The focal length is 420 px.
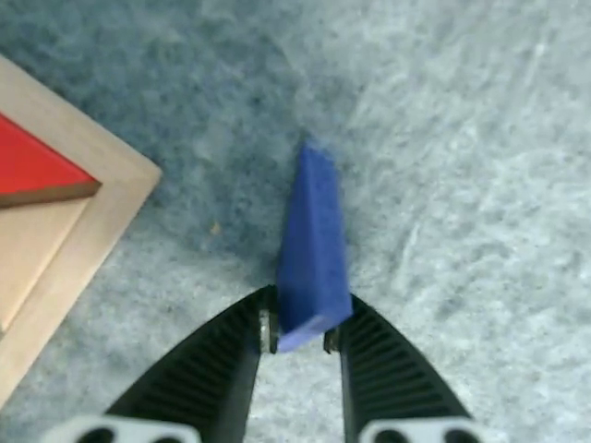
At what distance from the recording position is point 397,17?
105 mm

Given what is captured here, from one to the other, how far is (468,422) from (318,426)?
76mm

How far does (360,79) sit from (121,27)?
61 millimetres

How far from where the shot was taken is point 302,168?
11.2 centimetres

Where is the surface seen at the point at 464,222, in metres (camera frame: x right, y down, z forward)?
(0.046, 0.000, 0.120)

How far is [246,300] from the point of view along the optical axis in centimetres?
11.4

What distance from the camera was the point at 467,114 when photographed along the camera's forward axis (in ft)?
0.368

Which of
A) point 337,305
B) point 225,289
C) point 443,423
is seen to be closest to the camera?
point 443,423

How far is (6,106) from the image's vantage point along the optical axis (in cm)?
10.0

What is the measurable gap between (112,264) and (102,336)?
0.024 m

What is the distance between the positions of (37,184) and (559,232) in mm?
143

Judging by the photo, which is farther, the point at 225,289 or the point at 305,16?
the point at 225,289

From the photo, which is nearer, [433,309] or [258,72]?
[258,72]

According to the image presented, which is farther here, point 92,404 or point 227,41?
point 92,404

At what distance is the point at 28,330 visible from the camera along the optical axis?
0.118m

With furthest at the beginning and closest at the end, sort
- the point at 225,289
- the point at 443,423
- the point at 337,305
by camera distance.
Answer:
the point at 225,289
the point at 337,305
the point at 443,423

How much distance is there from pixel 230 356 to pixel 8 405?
9.2 cm

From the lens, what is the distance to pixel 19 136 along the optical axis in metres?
0.102

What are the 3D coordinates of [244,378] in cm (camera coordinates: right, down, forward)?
(-1.5, 3.7, 9.8)

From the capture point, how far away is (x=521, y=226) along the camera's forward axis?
12.1cm

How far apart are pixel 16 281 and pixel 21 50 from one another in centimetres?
6.0

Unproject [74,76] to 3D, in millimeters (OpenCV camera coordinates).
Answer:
(-59, -37, 107)

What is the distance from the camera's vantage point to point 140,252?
0.396ft
